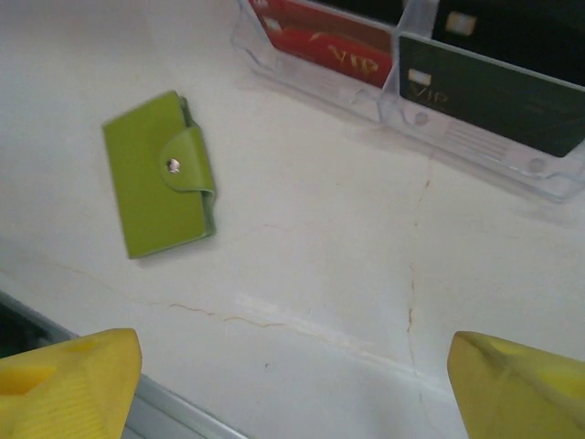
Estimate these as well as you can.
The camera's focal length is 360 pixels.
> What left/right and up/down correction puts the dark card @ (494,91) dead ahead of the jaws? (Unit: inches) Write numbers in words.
Right: three inches, up: two inches
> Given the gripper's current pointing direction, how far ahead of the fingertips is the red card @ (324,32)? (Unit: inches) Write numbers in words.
Five inches
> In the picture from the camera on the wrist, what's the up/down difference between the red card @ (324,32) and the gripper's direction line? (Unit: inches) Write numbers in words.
Up: three inches
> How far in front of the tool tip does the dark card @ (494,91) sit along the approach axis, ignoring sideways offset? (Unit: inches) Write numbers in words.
Four inches
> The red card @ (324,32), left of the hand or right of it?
Right
